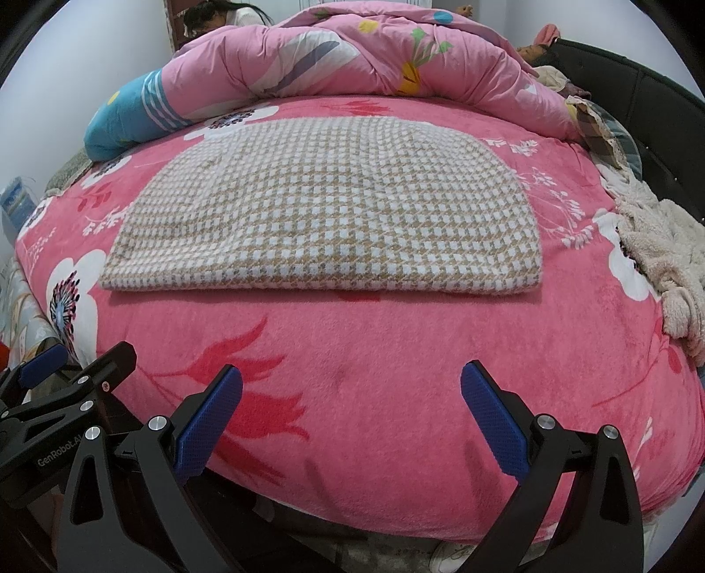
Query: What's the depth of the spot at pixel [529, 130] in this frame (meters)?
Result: ~0.49m.
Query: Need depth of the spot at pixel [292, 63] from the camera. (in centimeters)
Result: ~49cm.
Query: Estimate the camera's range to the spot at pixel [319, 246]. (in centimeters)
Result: ~20cm.
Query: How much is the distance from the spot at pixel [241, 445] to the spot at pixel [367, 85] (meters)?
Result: ~0.73m.
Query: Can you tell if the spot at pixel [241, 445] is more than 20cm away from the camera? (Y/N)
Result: N.
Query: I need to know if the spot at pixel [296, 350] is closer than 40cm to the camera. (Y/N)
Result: Y.
